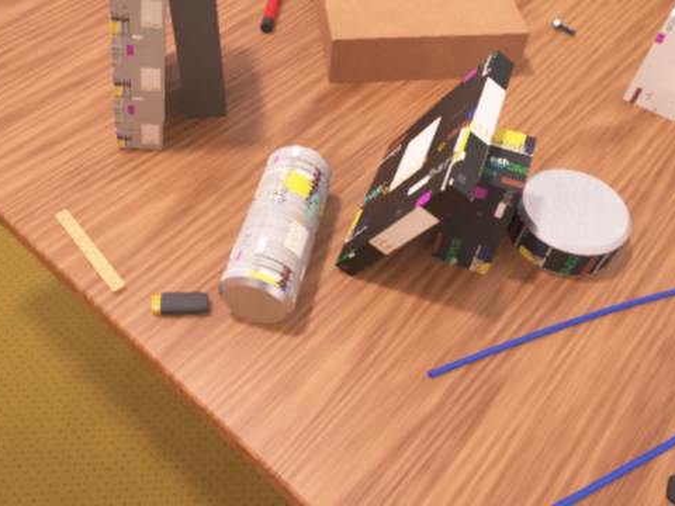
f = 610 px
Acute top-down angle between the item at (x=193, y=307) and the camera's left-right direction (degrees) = 5°
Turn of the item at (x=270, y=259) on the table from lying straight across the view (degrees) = 78°
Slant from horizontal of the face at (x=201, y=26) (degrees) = 90°
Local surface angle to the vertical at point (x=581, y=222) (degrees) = 90°
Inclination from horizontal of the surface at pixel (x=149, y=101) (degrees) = 90°
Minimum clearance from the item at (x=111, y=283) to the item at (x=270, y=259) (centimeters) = 8 centimeters
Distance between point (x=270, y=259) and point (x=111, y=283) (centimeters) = 13 centimeters
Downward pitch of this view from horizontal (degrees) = 53°
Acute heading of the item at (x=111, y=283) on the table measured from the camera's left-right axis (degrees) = 48°
